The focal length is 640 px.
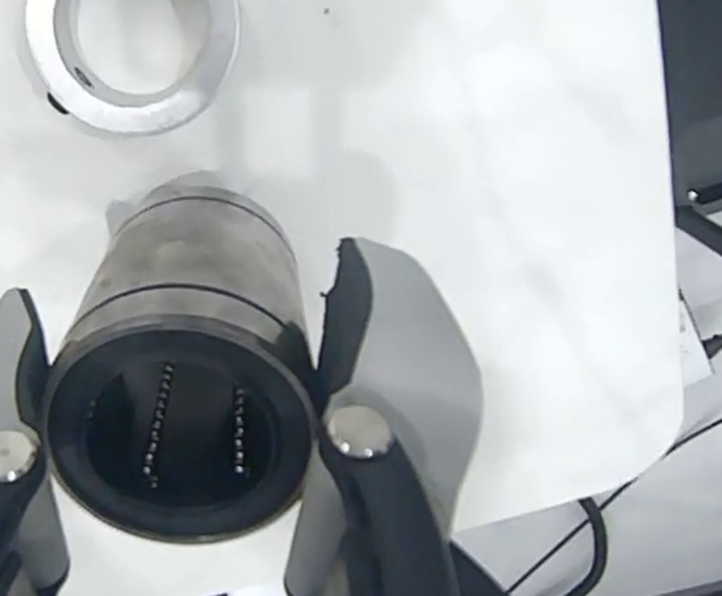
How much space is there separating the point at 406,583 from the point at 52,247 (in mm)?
144

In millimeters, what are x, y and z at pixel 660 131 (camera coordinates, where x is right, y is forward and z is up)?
(79, 192, 45)

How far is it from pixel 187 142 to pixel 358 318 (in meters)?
0.089

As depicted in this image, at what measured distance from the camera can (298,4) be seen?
155 millimetres

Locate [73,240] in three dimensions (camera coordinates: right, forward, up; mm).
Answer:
(-84, 171, 17)

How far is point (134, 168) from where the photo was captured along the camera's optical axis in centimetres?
16.5

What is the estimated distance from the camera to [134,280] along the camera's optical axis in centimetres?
10.3

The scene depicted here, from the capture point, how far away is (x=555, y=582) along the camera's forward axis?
1.228 metres

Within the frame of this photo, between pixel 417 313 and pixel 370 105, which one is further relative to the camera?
pixel 370 105

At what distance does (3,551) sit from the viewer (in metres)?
0.071

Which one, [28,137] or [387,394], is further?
[28,137]

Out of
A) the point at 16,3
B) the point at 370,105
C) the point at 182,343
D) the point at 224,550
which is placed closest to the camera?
the point at 182,343

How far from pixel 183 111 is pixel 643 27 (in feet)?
0.391

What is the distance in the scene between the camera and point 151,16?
0.148 meters

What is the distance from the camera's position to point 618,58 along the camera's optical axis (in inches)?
7.06

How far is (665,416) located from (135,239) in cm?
20.2

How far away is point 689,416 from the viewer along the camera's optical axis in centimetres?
108.6
